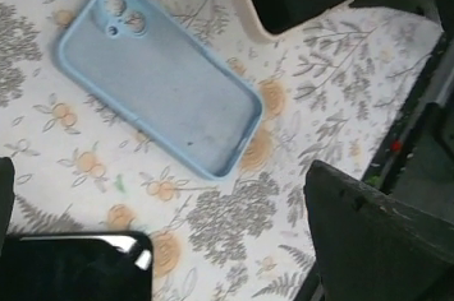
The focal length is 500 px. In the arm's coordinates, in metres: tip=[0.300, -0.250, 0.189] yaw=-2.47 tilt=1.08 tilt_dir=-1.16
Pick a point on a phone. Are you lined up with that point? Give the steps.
Phone: pixel (70, 291)
Going straight down, the gripper lands at: (32, 178)
Offset right in the picture ≈ 0.025 m
Offset up in the picture ≈ -0.068 m
Picture right, in the arm's axes = (cos(yaw), sin(yaw)) = (cos(-2.47), sin(-2.47)) = (-0.783, -0.622)
Picture up, in the arm's axes = (-sin(yaw), cos(yaw)) = (0.622, -0.783)
Move = offset right × picture right + offset up × picture up = 0.025 × (-0.783, -0.622) + (-0.068) × (0.622, -0.783) = (-0.062, 0.038) m
Goal = tip + move = (0.300, -0.250) + (-0.062, 0.038) = (0.238, -0.212) m
Distance to move = √((-0.062)² + 0.038²) = 0.073 m
Lined up (within 0.02 m)? 0.073 ≥ 0.02, so no
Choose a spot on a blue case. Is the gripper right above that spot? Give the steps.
Blue case: pixel (124, 49)
Going straight down, the gripper lands at: (32, 178)
Offset right in the picture ≈ 0.055 m
Offset up in the picture ≈ 0.087 m
Picture right, in the arm's axes = (cos(yaw), sin(yaw)) = (cos(-2.47), sin(-2.47)) = (-0.783, -0.622)
Picture up, in the arm's axes = (-sin(yaw), cos(yaw)) = (0.622, -0.783)
Move = offset right × picture right + offset up × picture up = 0.055 × (-0.783, -0.622) + 0.087 × (0.622, -0.783) = (0.011, -0.102) m
Goal = tip + move = (0.300, -0.250) + (0.011, -0.102) = (0.311, -0.352) m
Distance to move = √(0.011² + (-0.102)²) = 0.103 m
Lined up (within 0.02 m)? 0.103 ≥ 0.02, so no
